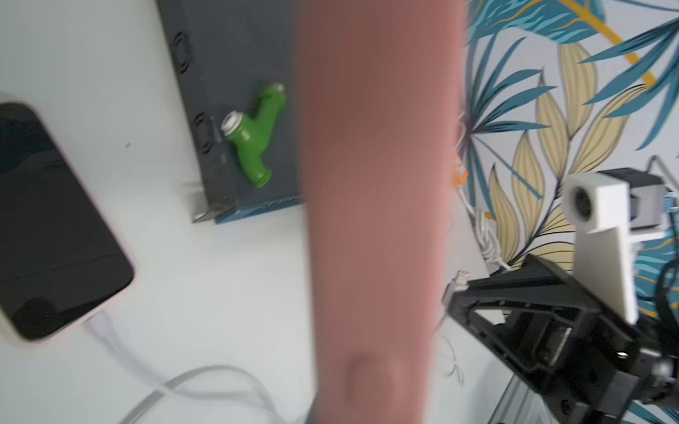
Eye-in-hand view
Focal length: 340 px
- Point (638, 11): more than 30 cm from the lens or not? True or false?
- True
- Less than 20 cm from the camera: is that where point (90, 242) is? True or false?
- False
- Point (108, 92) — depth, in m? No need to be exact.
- 0.30 m
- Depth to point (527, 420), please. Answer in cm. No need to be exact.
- 67 cm
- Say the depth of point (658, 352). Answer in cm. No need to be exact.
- 21 cm
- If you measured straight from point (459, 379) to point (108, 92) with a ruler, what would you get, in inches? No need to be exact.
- 23 in
